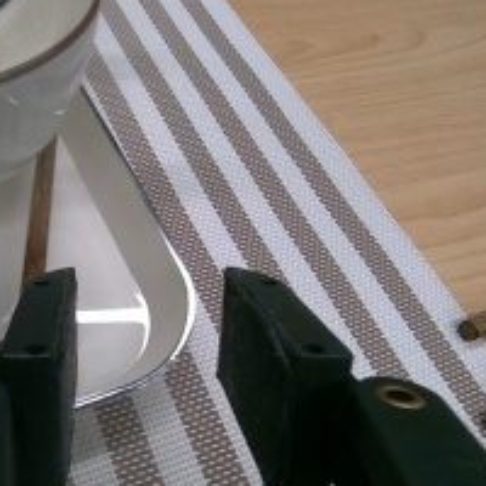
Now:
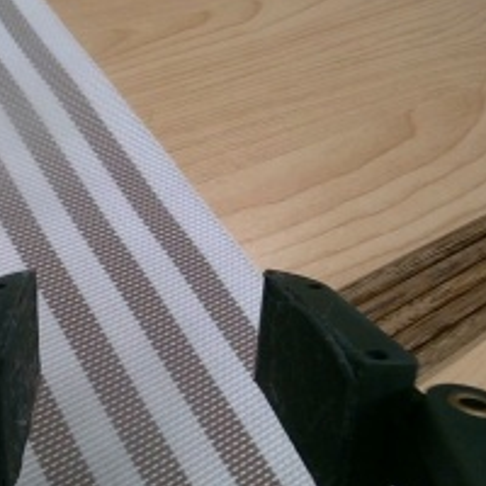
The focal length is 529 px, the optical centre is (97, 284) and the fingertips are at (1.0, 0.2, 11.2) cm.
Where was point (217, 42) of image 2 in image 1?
[386, 64]
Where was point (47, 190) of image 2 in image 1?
[245, 174]
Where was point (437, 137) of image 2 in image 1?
out of view
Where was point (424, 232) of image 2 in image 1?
out of view
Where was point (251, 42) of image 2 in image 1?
[418, 69]
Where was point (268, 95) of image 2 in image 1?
[436, 119]
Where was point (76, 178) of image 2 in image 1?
[269, 167]
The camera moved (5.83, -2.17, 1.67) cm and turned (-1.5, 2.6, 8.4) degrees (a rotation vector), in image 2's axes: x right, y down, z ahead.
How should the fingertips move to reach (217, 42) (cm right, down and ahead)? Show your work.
Same point in image 1: (386, 64)
Lens distortion: small
Corrected for the turn = (386, 64) rotated by (1.5, -2.6, -8.4) degrees = (323, 15)
Parallax in x = 323 - 217 = 106 px
Pixels from centre = 323 - 97 = 226 px
Depth = (focal length · move right - pixels from centre · move ahead) / parallax = (529 · 5.83 - 226 · 1.67) / 106 = (3084.07 - 377.42) / 106 = 2706.65 / 106 = 25.5 cm
Right of the camera = (x - centre x) · depth / focal length = (217 - 97) · 25.5 / 529 = 5.8 cm
Down from the camera = (y - centre y) · depth / focal length = (42 - 284) · 25.5 / 529 = -11.7 cm
Offset = (right, down, depth) - fingertips = (5.8, -11.7, 25.5) - (1.0, 0.2, 11.2) = (4.8, -11.9, 14.3) cm
Between the fingers? no
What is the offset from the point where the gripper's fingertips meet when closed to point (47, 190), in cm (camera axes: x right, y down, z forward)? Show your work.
Same point in image 1: (245, 174)
Lens distortion: small
Corrected for the turn = (245, 174) rotated by (1.5, -2.6, -8.4) degrees = (202, 142)
Parallax in x = 202 - 47 = 155 px
Pixels from centre = 202 - 97 = 105 px
Depth = (focal length · move right - pixels from centre · move ahead) / parallax = (529 · 5.83 - 105 · 1.67) / 155 = (3084.07 - 175.35) / 155 = 2908.72 / 155 = 18.8 cm
Right of the camera = (x - centre x) · depth / focal length = (47 - 97) · 18.8 / 529 = -1.8 cm
Down from the camera = (y - centre y) · depth / focal length = (190 - 284) · 18.8 / 529 = -3.3 cm
Offset = (right, down, depth) - fingertips = (-1.8, -3.3, 18.8) - (1.0, 0.2, 11.2) = (-2.8, -3.5, 7.6) cm
Between the fingers? no
